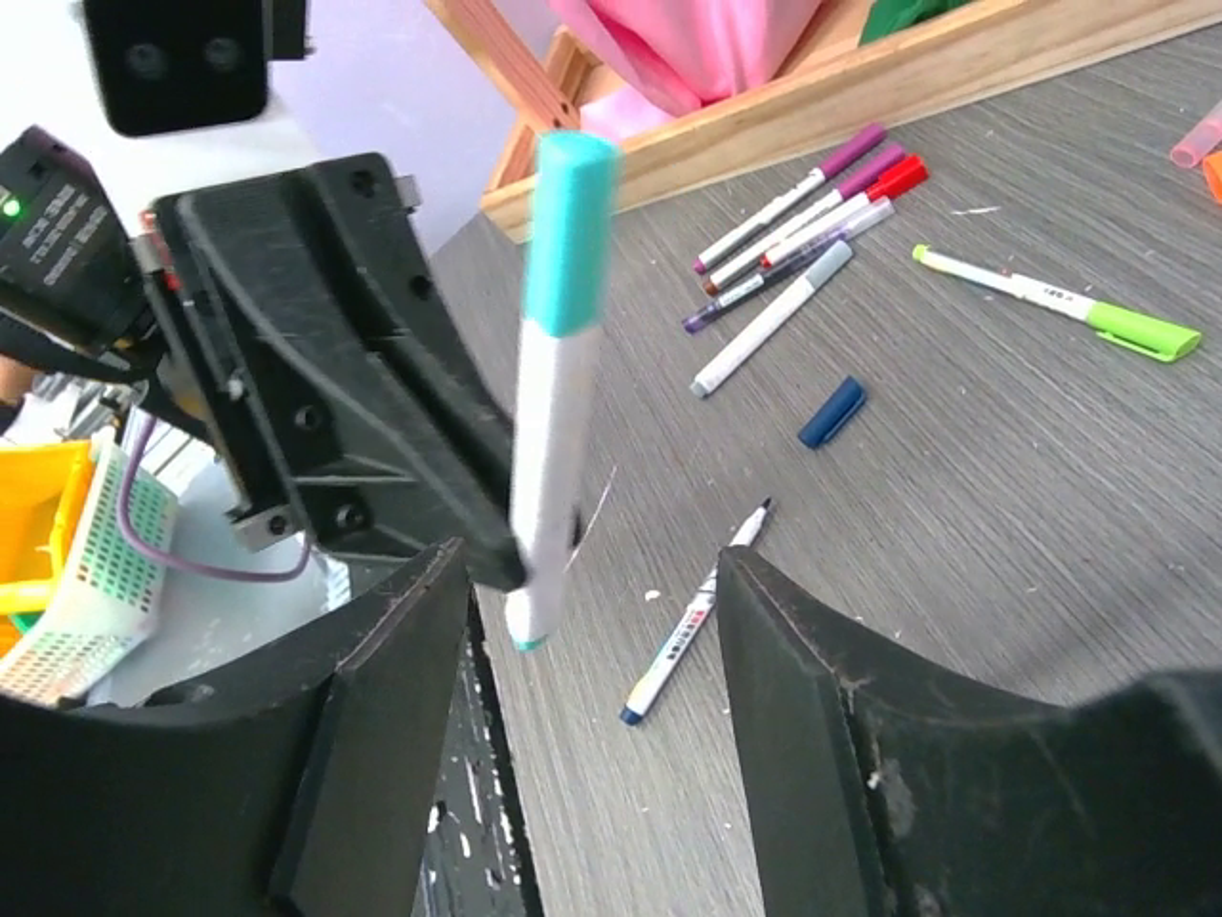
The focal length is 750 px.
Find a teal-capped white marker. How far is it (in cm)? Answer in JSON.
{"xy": [579, 163], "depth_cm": 10.7}
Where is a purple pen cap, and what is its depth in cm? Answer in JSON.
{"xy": [892, 153], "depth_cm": 44.2}
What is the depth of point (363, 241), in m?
0.194
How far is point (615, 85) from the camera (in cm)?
68.3
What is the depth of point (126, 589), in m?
0.729
